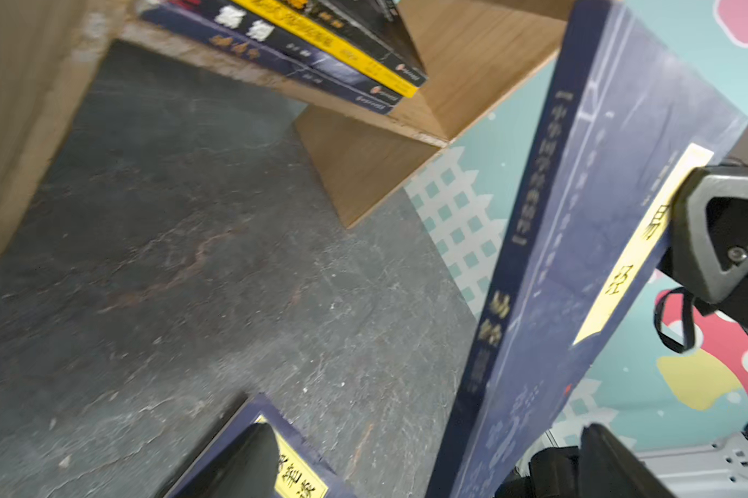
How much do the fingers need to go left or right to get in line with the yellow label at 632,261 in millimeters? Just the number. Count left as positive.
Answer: -89
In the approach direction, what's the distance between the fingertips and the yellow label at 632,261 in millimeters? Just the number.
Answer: 71
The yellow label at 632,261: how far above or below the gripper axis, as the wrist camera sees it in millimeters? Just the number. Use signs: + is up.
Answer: 11
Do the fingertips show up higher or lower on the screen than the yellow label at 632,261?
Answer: lower
